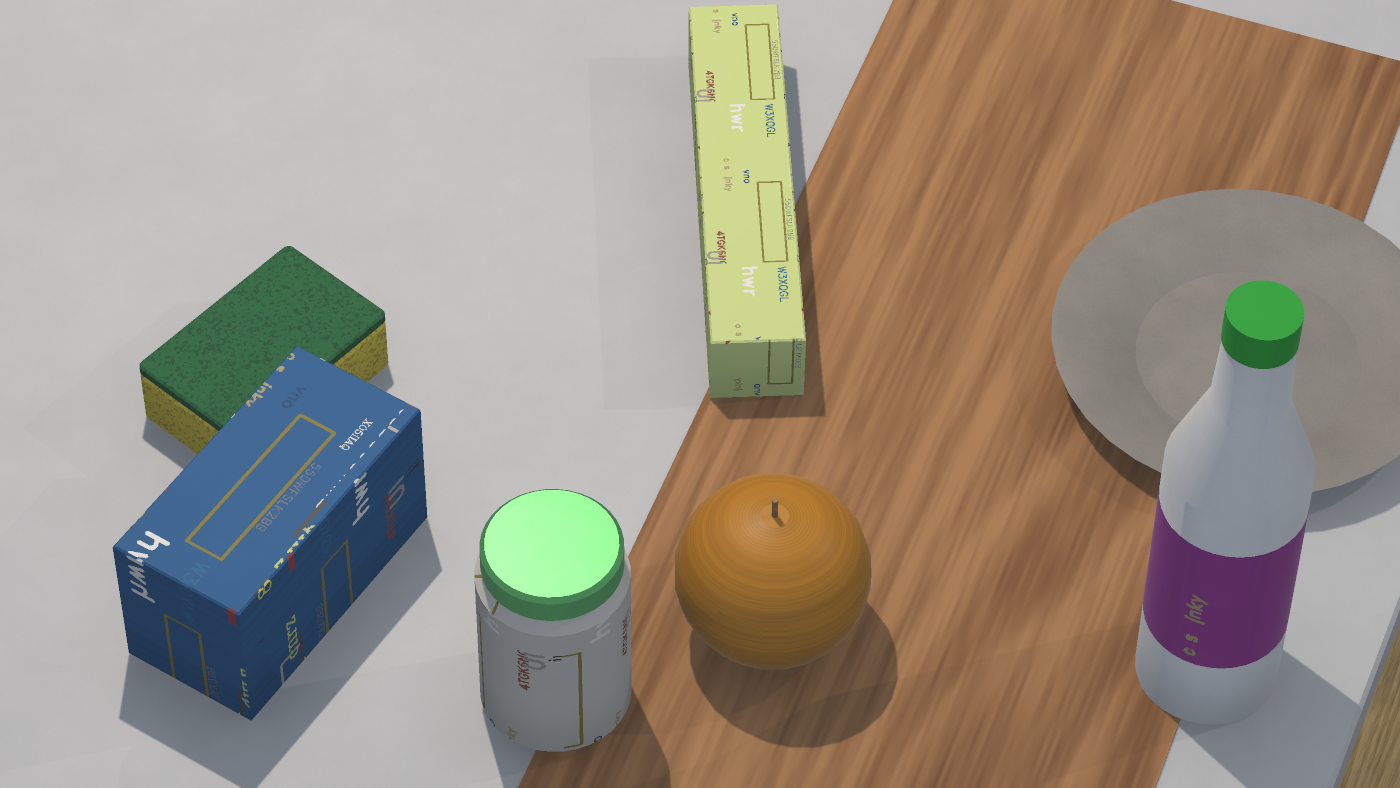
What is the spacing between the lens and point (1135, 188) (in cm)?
205.1

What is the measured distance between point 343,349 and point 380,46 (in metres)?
0.218

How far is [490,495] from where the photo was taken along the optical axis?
1.937m

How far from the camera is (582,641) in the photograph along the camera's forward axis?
1789mm

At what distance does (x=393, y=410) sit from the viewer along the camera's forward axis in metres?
1.870

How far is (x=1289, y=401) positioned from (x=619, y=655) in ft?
0.960

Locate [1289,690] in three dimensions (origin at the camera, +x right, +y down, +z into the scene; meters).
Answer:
(0.247, 0.124, 1.875)

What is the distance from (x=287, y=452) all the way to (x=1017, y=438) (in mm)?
326

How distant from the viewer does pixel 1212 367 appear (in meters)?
1.979

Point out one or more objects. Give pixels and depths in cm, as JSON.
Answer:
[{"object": "jar", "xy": [553, 620], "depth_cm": 177.8}, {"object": "box", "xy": [272, 532], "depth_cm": 182.9}]

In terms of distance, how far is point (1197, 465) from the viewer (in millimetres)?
1753

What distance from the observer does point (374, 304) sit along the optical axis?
1958 millimetres

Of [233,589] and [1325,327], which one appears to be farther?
[1325,327]

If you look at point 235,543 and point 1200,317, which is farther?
point 1200,317

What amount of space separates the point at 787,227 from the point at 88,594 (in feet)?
1.140

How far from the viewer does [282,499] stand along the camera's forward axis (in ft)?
6.035

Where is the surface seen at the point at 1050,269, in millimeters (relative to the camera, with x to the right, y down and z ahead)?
(158, -56, 2020)
